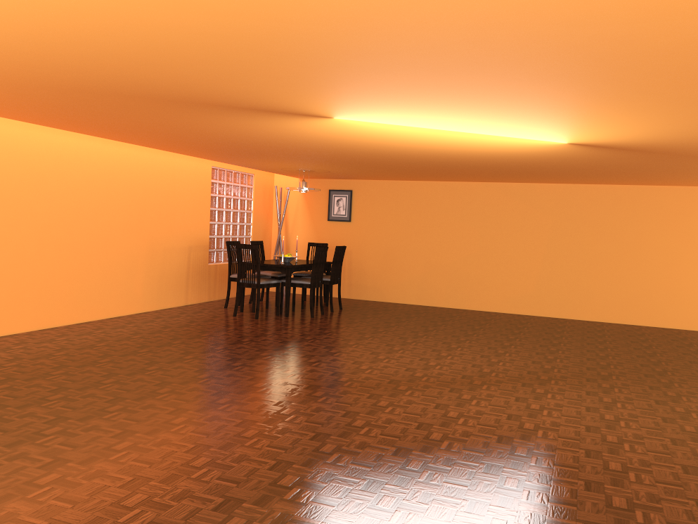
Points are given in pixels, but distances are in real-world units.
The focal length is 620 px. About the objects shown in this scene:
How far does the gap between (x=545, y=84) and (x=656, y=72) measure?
0.45 metres

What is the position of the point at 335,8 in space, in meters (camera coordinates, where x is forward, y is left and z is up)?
(1.92, 0.04, 0.78)

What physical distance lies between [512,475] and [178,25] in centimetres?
225

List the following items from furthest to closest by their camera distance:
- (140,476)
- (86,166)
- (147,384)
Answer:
(86,166) → (147,384) → (140,476)

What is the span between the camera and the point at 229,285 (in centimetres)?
738

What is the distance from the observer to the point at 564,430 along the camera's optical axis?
3378 mm

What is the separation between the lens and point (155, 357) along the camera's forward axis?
464cm

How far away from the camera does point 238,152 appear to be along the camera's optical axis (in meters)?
6.10

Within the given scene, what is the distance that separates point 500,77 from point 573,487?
1762 millimetres

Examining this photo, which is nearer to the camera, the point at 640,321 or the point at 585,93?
the point at 585,93

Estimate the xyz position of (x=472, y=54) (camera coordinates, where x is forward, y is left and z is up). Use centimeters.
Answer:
(236, -46, 78)

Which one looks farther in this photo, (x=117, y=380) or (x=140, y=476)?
(x=117, y=380)

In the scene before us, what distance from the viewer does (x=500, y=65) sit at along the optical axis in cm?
250

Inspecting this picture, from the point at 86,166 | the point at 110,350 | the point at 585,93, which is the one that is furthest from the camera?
the point at 86,166

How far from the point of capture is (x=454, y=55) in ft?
7.79

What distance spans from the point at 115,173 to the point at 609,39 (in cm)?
527

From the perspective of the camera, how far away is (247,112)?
383 cm

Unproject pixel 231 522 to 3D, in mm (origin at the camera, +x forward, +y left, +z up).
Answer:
(2165, 408, -903)

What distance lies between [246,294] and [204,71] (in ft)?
20.4

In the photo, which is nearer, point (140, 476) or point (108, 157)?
point (140, 476)

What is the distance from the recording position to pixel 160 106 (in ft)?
12.4

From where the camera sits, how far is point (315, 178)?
9.03 meters

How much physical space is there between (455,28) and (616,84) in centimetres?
104
